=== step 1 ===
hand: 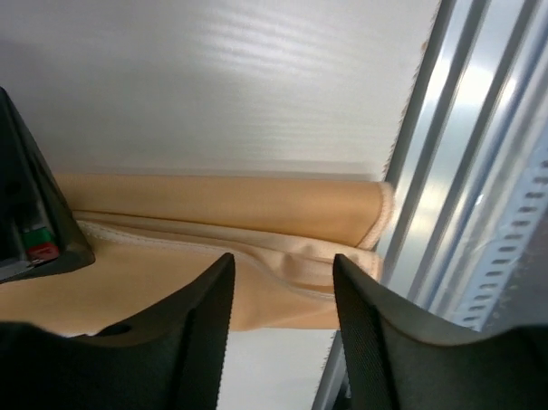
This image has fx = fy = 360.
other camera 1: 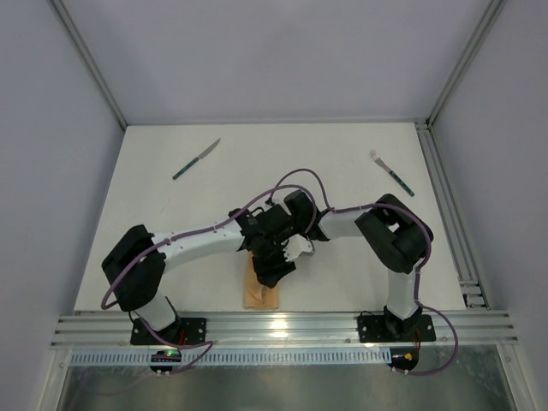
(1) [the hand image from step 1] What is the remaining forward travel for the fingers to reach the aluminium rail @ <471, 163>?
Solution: 8.1cm
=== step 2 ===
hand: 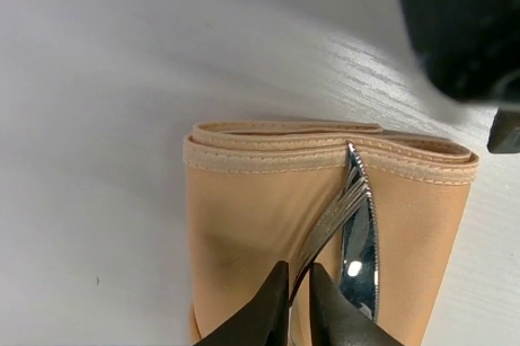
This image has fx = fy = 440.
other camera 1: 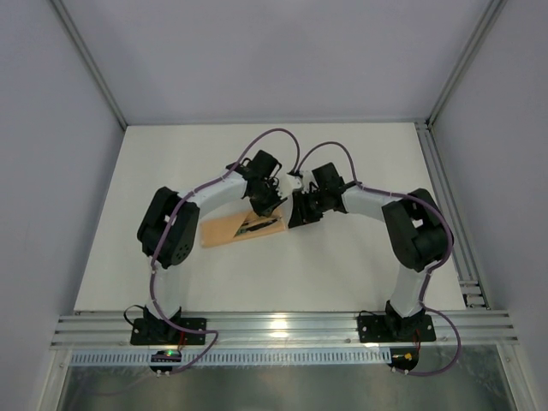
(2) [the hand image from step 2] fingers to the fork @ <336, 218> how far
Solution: 2.1cm
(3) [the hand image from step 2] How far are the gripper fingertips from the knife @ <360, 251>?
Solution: 2.2cm
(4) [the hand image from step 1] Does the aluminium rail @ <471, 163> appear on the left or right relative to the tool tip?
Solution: right
